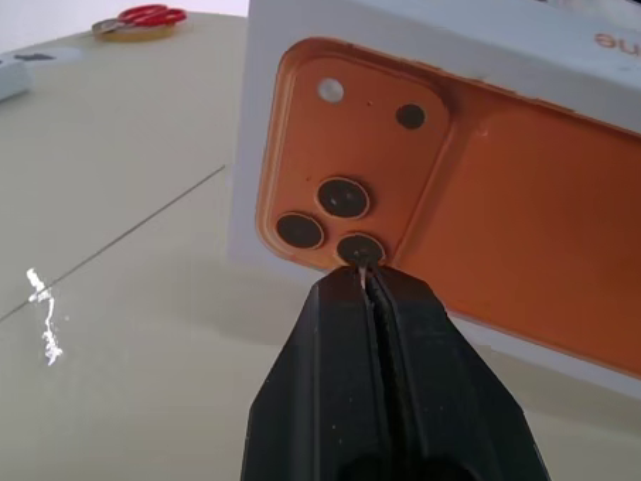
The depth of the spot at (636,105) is 0.124 m.
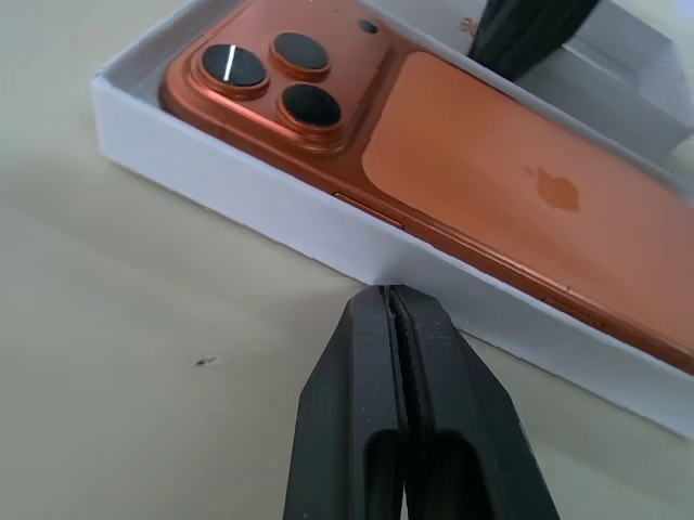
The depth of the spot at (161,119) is 0.083 m.
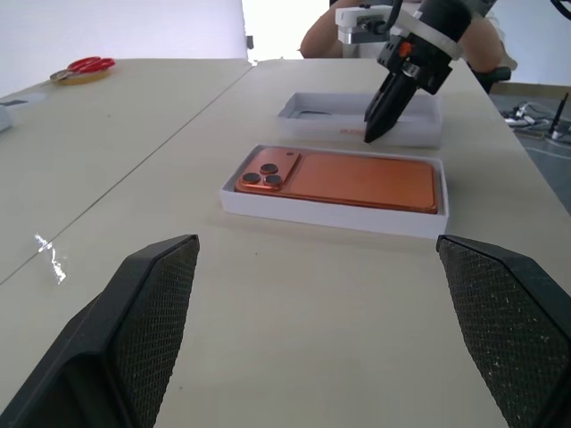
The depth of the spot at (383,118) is 0.344 m.
